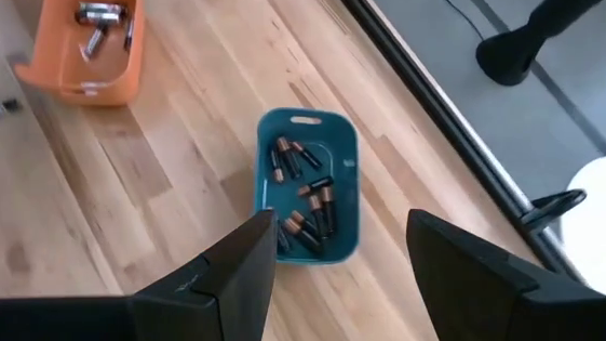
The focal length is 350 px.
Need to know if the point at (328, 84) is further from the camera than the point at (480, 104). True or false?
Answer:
false
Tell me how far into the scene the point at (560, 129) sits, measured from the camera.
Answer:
5.2 feet
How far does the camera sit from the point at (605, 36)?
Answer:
6.0 feet
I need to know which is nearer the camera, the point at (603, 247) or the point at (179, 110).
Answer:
the point at (179, 110)
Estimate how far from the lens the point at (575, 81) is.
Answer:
5.5 feet
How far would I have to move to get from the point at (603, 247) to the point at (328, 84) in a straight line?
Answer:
2.1 feet
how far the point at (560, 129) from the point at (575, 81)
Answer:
1.0 feet
